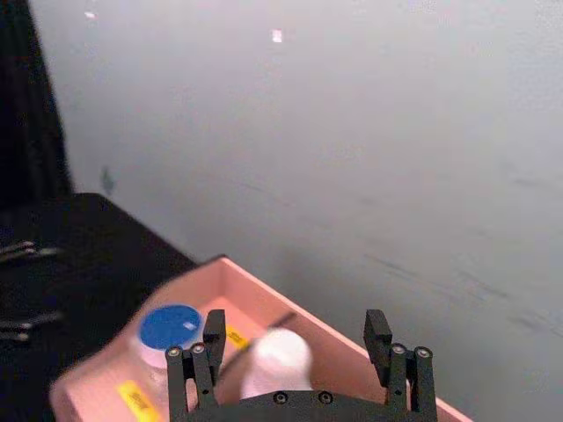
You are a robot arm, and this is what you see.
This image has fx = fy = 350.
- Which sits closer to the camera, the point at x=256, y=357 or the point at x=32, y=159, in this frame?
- The point at x=256, y=357.
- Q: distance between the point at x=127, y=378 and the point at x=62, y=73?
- 72.1 cm.
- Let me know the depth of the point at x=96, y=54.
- 62.0 cm.
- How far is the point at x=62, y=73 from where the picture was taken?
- 75.0 cm.
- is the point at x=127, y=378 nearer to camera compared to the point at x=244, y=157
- Yes.
